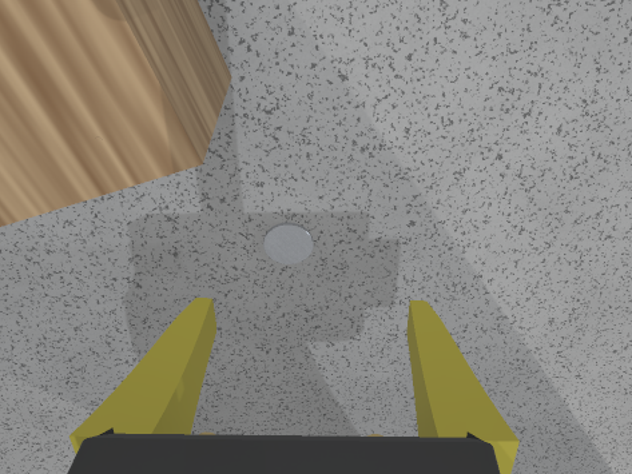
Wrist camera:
> Along the viewing direction, how far away is the block @ (x=63, y=56)? Roughly is fine.
Maybe 11cm.
> Check whether the distance from the camera to the coin @ (x=287, y=243) exceeds 16cm. Yes or no?
Yes.
> What distance is the spot at pixel (x=418, y=118) from the camera at? Roughly is fine.
The spot at pixel (x=418, y=118) sits about 18cm away.
